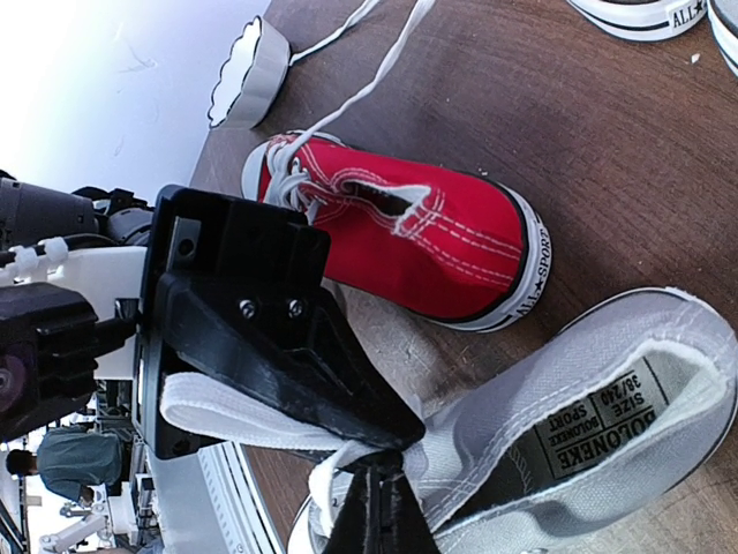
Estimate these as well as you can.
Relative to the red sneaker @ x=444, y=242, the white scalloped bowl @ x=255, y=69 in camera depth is farther.
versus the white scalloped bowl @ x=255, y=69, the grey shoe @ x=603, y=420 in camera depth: closer
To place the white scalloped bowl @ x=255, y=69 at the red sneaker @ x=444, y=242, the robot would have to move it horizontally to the right in the image.
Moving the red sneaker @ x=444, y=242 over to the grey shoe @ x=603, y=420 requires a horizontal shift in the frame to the right.
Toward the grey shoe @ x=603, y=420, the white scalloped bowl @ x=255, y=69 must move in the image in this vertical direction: down.
